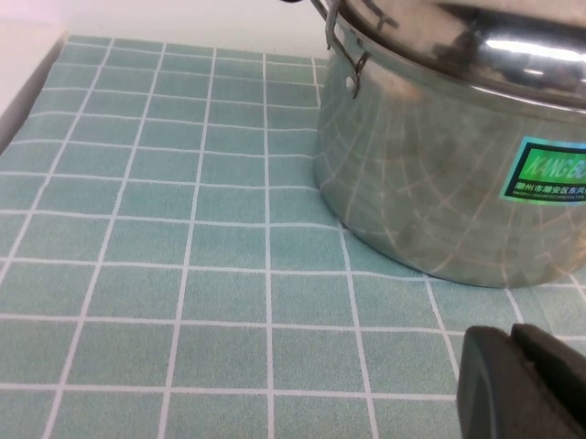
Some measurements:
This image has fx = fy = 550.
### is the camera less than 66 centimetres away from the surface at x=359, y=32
Yep

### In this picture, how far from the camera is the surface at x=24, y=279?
32.1 centimetres

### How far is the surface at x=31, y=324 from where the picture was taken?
29.8 centimetres

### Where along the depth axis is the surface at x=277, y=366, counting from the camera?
29.3 centimetres

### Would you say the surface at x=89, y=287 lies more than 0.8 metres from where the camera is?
Nope

